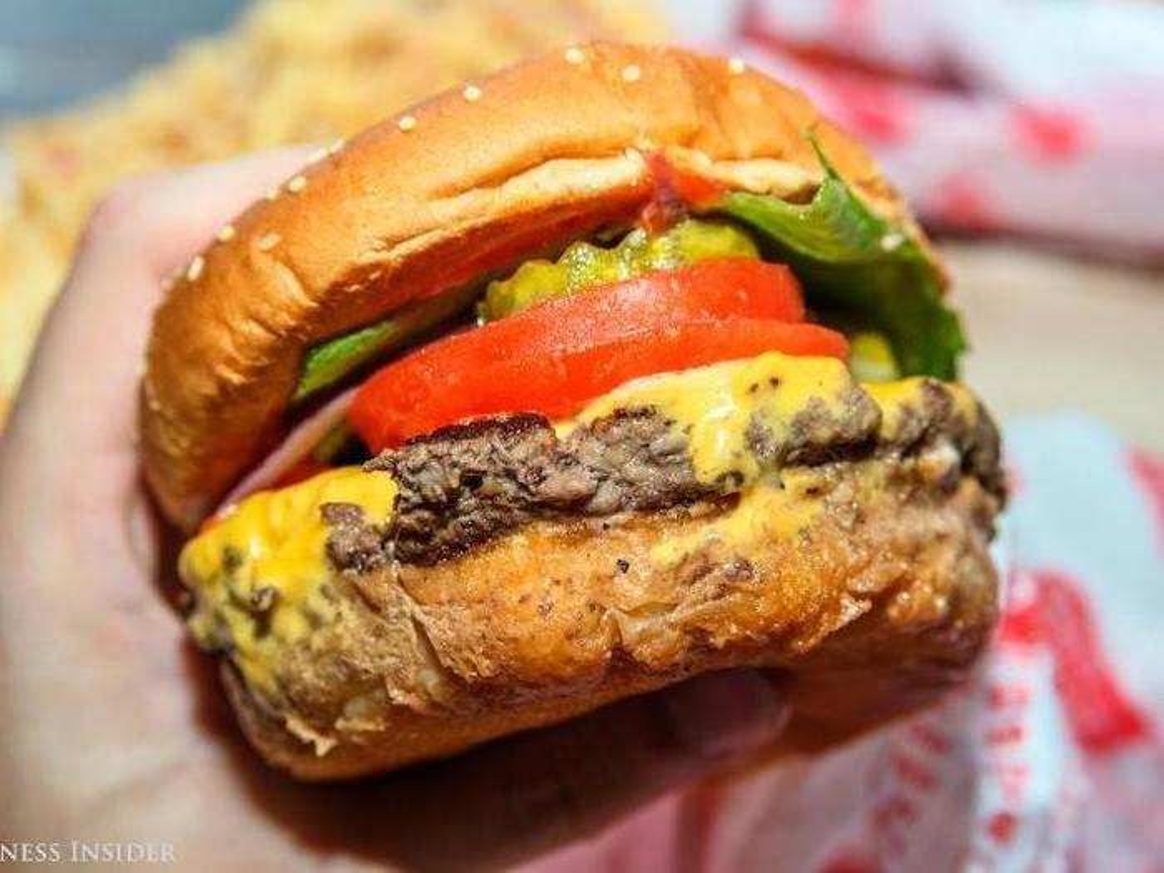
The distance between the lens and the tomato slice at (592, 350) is 261 mm.
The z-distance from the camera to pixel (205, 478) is 297 mm.
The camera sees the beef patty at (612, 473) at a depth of 254 mm.
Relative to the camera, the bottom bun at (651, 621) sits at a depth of 254 mm.
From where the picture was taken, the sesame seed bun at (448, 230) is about 262 mm away.
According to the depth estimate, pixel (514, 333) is 264 mm from the camera.
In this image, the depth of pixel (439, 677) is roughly 262 mm.
